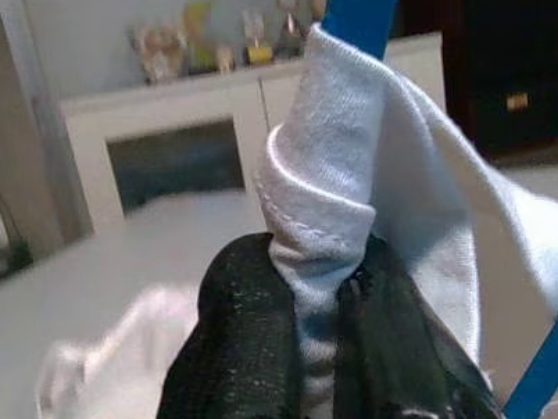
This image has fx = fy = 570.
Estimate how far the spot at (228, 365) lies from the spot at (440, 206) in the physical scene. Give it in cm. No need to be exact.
Estimated: 4 cm.
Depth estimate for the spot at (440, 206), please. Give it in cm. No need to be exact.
That's 8 cm.
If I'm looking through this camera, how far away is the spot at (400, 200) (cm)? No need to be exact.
Around 8 cm.
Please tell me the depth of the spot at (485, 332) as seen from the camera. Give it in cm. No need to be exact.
Roughly 10 cm.
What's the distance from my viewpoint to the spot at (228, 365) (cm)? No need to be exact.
Roughly 6 cm.
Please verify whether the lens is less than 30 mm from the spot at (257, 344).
no
